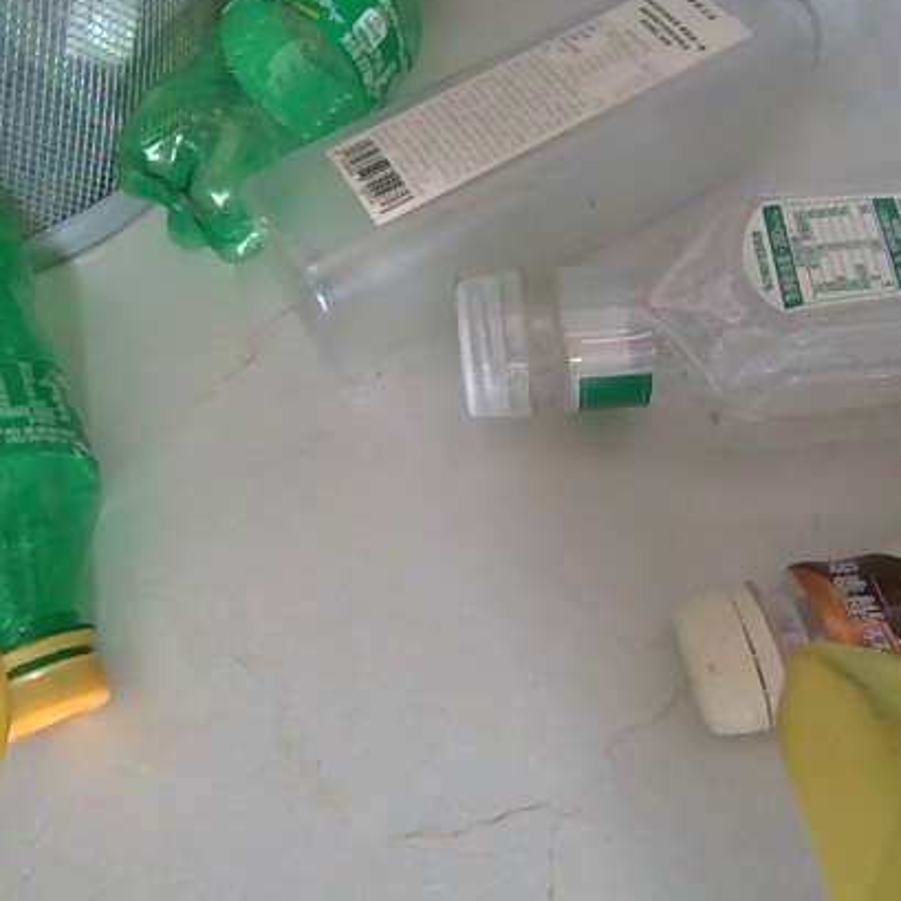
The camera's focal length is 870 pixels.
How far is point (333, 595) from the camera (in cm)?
24.3
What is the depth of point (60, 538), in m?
0.231
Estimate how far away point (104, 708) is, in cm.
23.6
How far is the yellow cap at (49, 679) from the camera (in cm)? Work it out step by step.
Real size ≈ 2.0 cm
Endpoints: (37, 641), (62, 718)
Size in pixels = √((62 − 37)² + (718 − 641)²) = 81 px
Distance from the camera = focal length × real size / size in pixels = 870 × 2.0 / 81 = 21.5 cm
